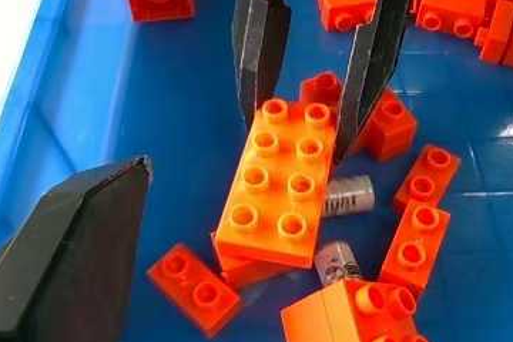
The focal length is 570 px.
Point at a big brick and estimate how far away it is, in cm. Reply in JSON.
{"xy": [278, 197], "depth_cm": 18.3}
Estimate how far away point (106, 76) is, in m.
0.24
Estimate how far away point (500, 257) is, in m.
0.21
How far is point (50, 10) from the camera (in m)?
0.20
